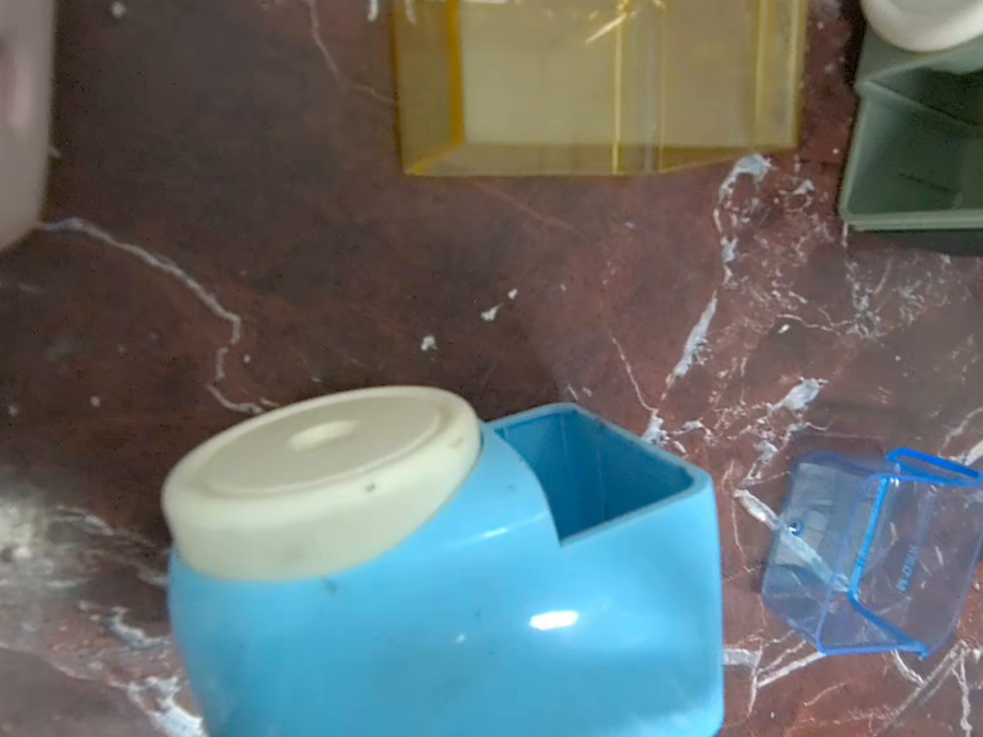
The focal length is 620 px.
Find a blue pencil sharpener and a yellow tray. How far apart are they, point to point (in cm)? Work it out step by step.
Blue pencil sharpener: pixel (447, 646), depth ≈ 8.6 cm
Yellow tray: pixel (603, 34), depth ≈ 8.7 cm
Offset across the image ≈ 8.3 cm
Depth offset = 8.7 − 8.6 = 0.1 cm
Straight-line distance = √(offset across the image² + depth offset²) = √(8.3² + 0.1²) = 8.3 cm
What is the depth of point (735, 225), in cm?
15.9
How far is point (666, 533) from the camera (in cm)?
9.7
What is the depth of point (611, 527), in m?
0.093
